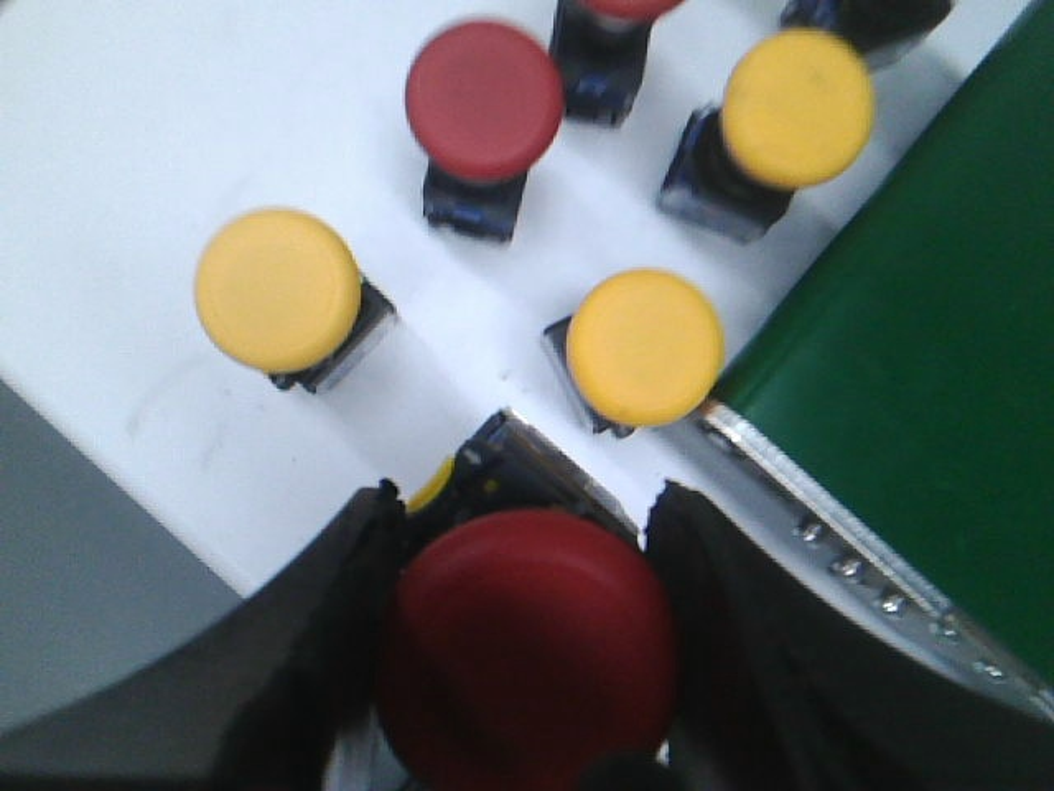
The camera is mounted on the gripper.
If this photo were printed on thin paper and viewed through the back against a light, would the red button seen at (485, 89) appear to the right or left of the yellow button seen at (646, 338)? Answer: Right
Is it wrong to say the yellow button seen at (646, 338) isn't to the right of the red button seen at (485, 89)? Answer: Yes
Cropping slivers off the image's lower edge, which object is lost sooner, the red button seen at (485, 89) or the yellow button seen at (646, 338)? Answer: The yellow button
